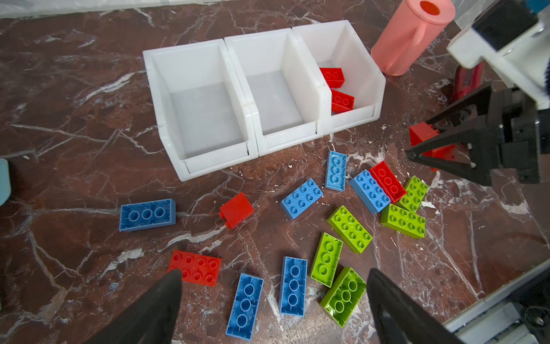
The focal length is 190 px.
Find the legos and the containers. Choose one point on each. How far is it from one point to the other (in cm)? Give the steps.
Legos: at (302, 198), depth ≈ 30.3 cm
Containers: at (182, 49), depth ≈ 29.2 cm
Gap in the image plane ≈ 28.2 cm
Depth gap = 30.3 − 29.2 = 1.1 cm
Total distance = √(gap in the image plane² + depth gap²) = √(28.2² + 1.1²) = 28.2 cm
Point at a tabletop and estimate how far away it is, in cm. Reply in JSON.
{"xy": [74, 119], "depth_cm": 31.6}
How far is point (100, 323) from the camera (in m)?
0.237
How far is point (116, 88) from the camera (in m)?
0.344
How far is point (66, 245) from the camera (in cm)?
25.8
